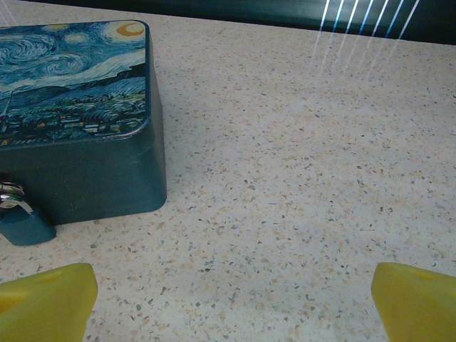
Q1. If you cut the picture in two and binned the half without the padlock, which half, left or right, did you bin? Format: JSON
A1. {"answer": "right"}

Q2. Would a gripper entering from the right border of the photo reach the padlock sooner than one entering from the left border? Format: JSON
A2. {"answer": "no"}

